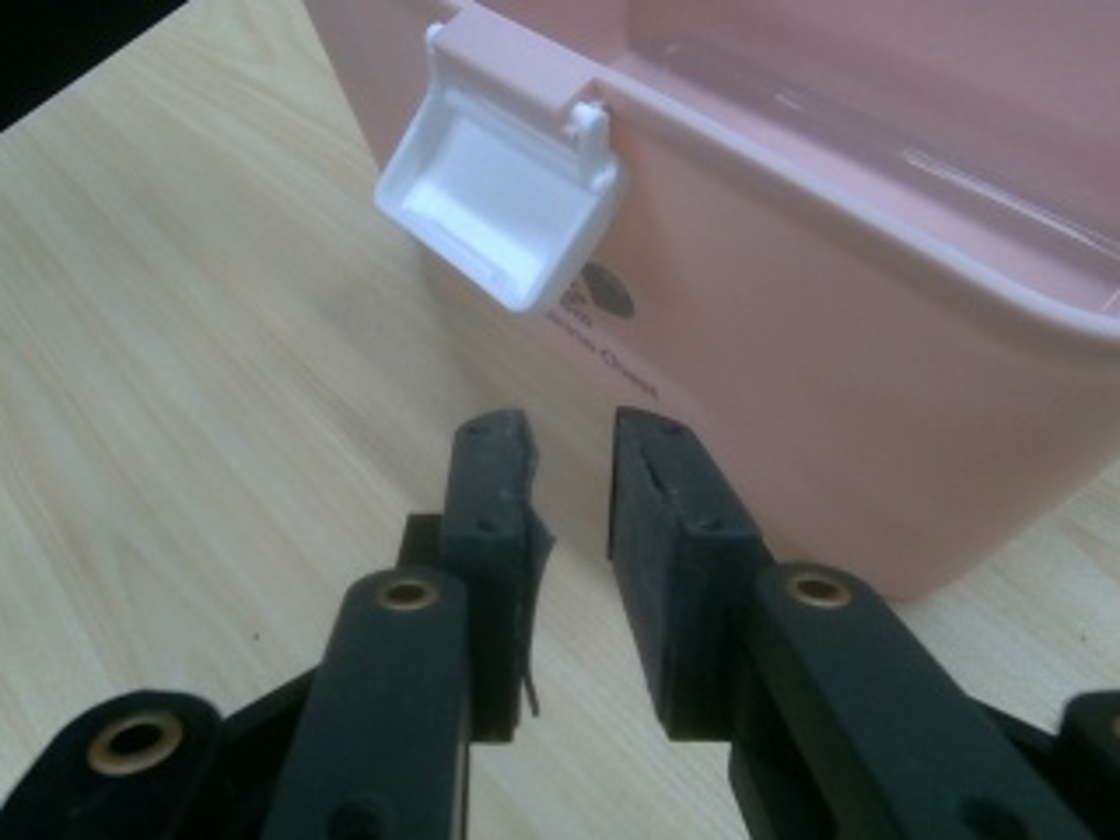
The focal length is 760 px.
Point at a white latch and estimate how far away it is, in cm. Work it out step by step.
Pixel: (498, 183)
Opposite edges: (455, 264), (558, 46)
Size in pixels = √((558 - 455)² + (264 - 46)²) = 241 px
True size ≈ 4.1 cm
Depth = focal length × true size / size in pixels = 760 × 4.1 / 241 = 12.9 cm
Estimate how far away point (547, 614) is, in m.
0.21
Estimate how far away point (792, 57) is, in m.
0.28
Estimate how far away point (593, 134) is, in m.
0.12
